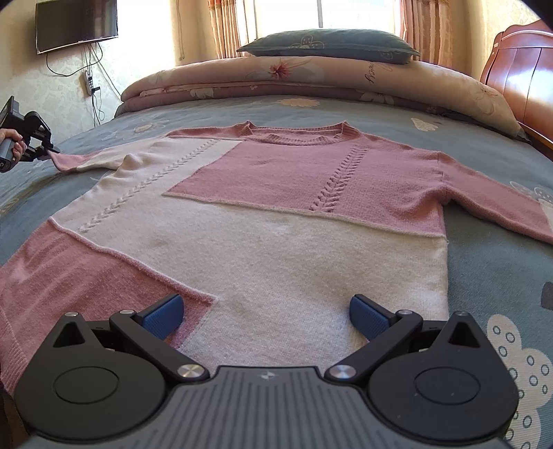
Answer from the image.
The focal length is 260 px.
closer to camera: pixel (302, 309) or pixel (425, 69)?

Pixel (302, 309)

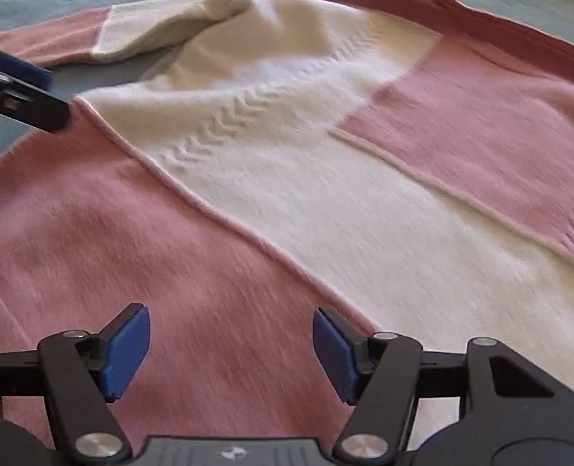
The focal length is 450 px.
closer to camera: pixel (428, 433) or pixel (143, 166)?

Pixel (428, 433)

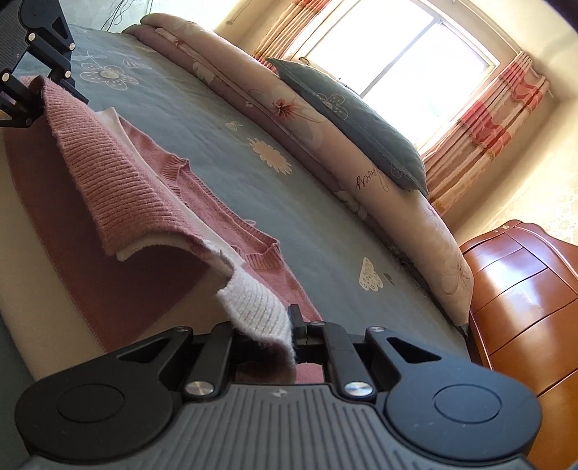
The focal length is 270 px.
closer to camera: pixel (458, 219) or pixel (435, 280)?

Pixel (435, 280)

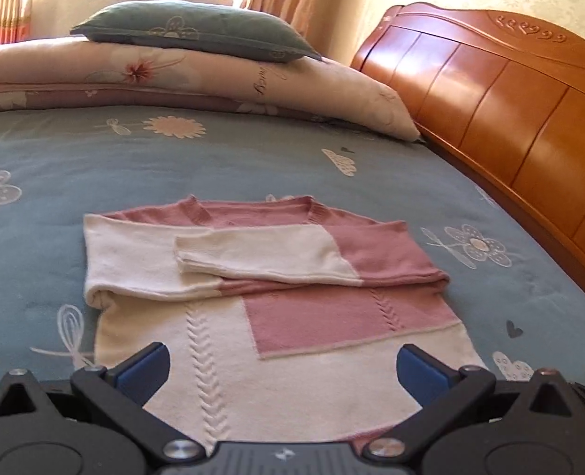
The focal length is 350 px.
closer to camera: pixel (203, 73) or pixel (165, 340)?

Pixel (165, 340)

